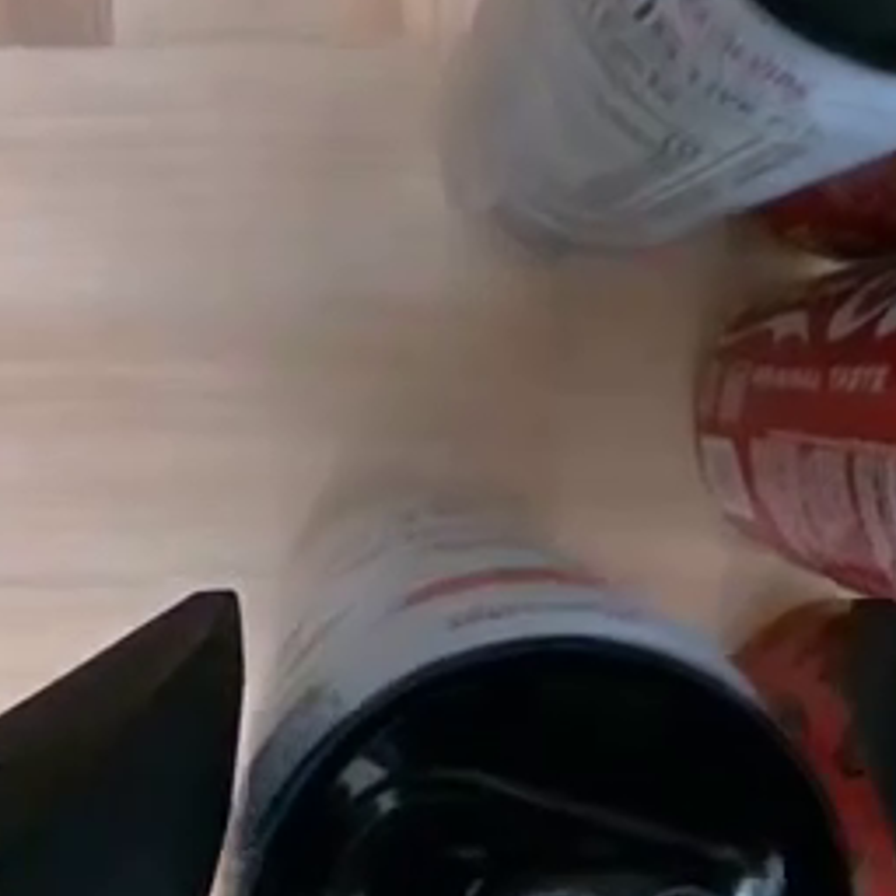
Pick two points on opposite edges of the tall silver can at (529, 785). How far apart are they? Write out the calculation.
Real size ~ 4.6 cm
Edges: (243, 785), (810, 785)
Size in pixels = 810 - 243 = 567 px
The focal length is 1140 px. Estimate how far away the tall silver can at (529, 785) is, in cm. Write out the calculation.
Depth = focal length * real size / size in pixels = 1140 * 4.6 / 567 = 9.2 cm
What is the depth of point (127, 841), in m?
0.07
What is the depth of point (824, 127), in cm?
10.8
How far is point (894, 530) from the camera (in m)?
0.16
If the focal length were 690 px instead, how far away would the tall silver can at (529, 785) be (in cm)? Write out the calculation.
Depth = focal length * real size / size in pixels = 690 * 4.6 / 567 = 5.6 cm
